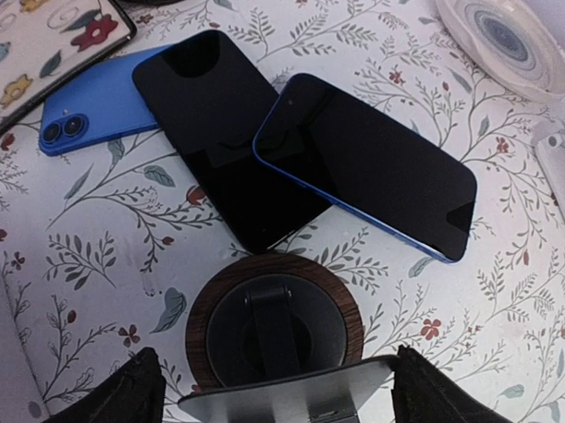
Operator: Quick one: depth of the flowered table located at x=104, y=240? Tell me briefly.
Robot: 0.162 metres from the camera.
Operator: Which one is farther, camera-wise: the plate located at x=502, y=36 or the phone stand located at x=275, y=327? Tell me briefly.
Robot: The plate.
Operator: I'm wondering how far the plate located at x=502, y=36 is from pixel x=73, y=192. Tell me briefly.
Robot: Roughly 0.425 metres in a straight line.
Operator: what depth is the patterned mat located at x=35, y=36 at
Tell me briefly.
Robot: Somewhere near 0.194 metres.
Operator: Depth reading at pixel x=302, y=278? Answer in a sentence.
Robot: Pixel x=302, y=278 sits about 0.157 metres away.
Operator: Verify: pixel x=427, y=343 has smaller depth from the camera than pixel x=221, y=371.
Robot: nope
